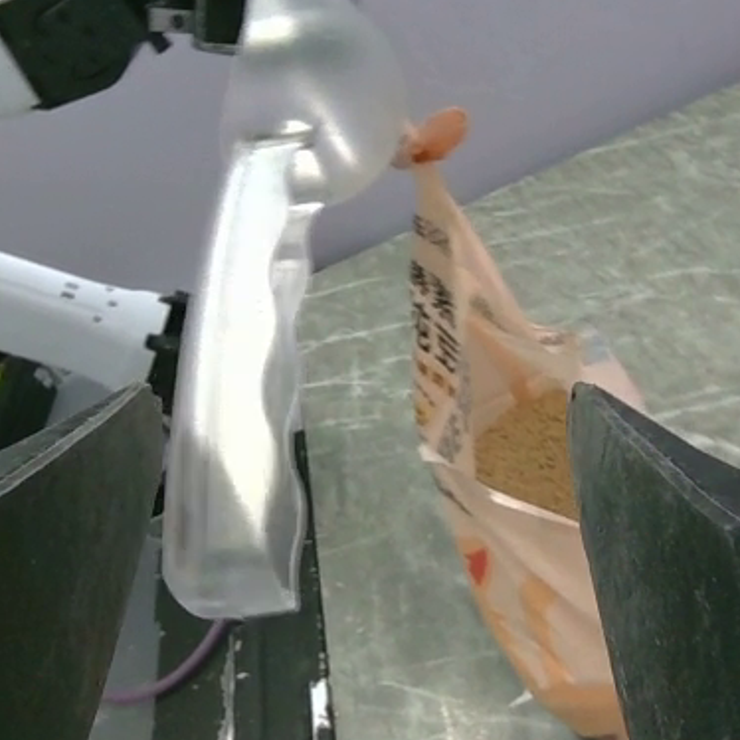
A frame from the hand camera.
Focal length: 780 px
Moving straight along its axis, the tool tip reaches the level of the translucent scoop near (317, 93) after 9 cm.
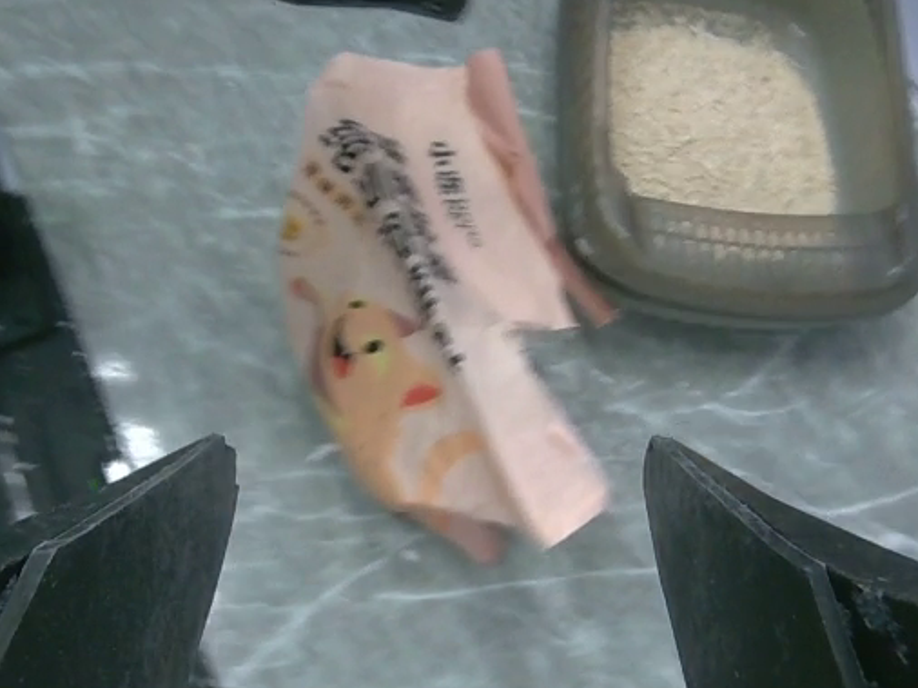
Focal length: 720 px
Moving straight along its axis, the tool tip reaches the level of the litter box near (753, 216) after 31 cm.
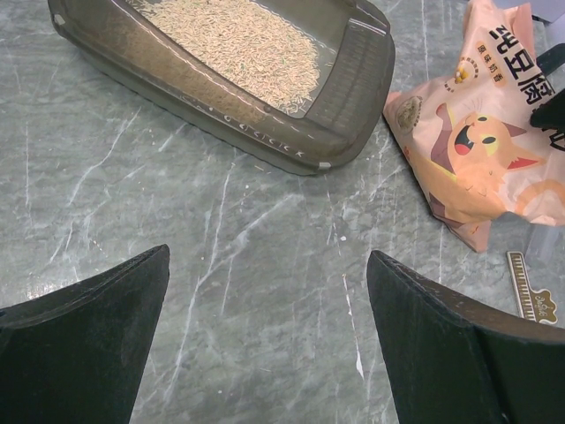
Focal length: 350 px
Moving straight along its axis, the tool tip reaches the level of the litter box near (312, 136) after 19 cm.
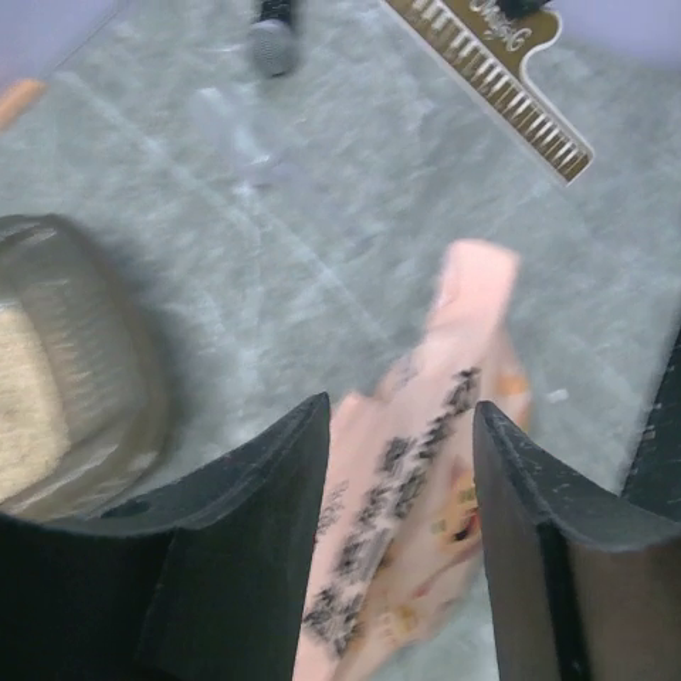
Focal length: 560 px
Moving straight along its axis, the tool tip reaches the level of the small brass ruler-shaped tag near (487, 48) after 14 cm.
